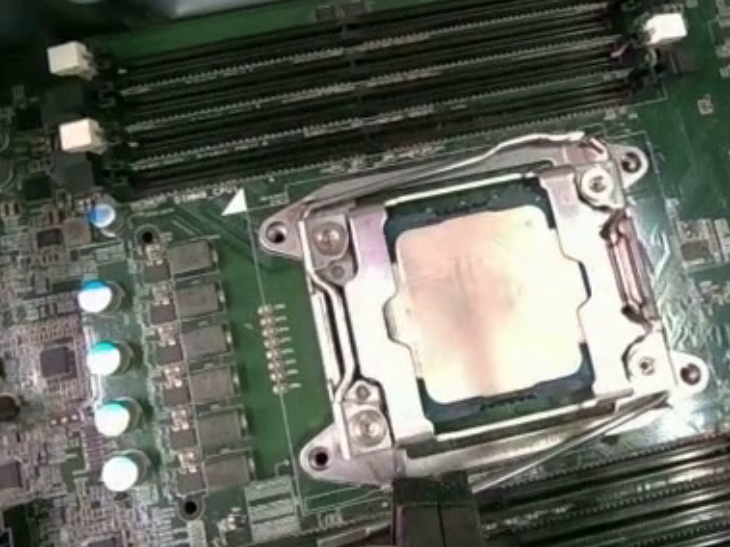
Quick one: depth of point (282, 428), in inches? approximately 7.4 in
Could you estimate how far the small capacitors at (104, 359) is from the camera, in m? approximately 0.181 m
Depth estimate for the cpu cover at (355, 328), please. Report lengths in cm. approximately 18.6 cm
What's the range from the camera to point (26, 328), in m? approximately 0.190 m
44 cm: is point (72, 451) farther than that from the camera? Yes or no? no
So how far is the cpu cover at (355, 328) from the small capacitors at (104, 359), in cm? approximately 5.9 cm
